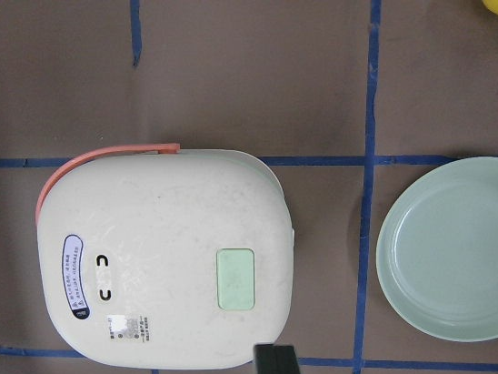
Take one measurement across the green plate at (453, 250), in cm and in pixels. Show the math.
Real span ≈ 19.6 cm
Opposite edges: (453, 162), (453, 339)
Span in the image = 339 − 162 = 177 px
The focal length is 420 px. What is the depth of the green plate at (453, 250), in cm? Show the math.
Distance from the camera = focal length × real span ÷ span in the image = 420 × 19.6 ÷ 177 = 46.5 cm
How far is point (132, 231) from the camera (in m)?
0.289
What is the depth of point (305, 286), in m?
0.484
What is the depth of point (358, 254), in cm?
47.1
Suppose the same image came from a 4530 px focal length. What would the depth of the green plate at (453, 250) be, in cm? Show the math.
Distance from the camera = focal length × real span ÷ span in the image = 4530 × 19.6 ÷ 177 = 501.6 cm
